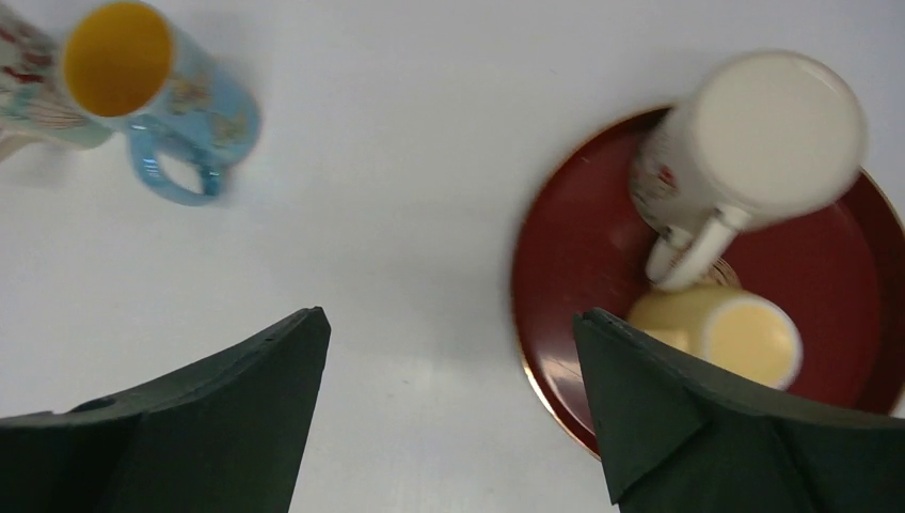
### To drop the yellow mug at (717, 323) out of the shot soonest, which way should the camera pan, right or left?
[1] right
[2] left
2

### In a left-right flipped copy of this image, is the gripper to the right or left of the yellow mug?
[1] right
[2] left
1

